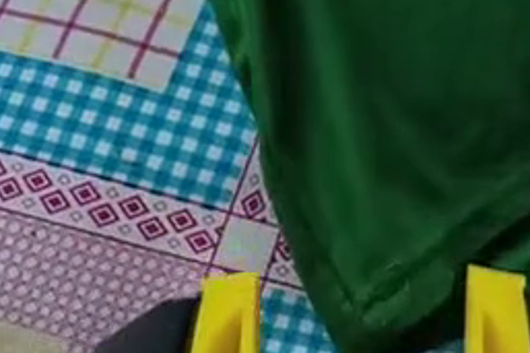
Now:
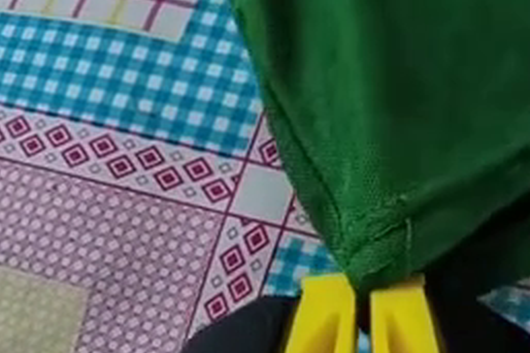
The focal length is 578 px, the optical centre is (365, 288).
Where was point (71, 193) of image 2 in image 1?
[50, 240]
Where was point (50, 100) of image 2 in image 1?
[28, 142]
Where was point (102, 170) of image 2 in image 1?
[83, 218]
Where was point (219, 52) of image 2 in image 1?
[203, 104]
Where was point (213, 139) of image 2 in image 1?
[197, 190]
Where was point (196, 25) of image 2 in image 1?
[181, 76]
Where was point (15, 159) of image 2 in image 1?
out of view
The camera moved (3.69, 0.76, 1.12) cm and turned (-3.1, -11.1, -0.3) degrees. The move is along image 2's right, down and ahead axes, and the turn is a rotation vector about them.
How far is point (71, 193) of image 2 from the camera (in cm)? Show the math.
Match in image 1: (50, 240)
Lens distortion: too large to triangulate
Estimated depth: about 21.3 cm
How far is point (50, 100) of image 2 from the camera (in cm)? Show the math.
Match in image 1: (28, 142)
Lens distortion: too large to triangulate
Estimated depth: about 21.1 cm
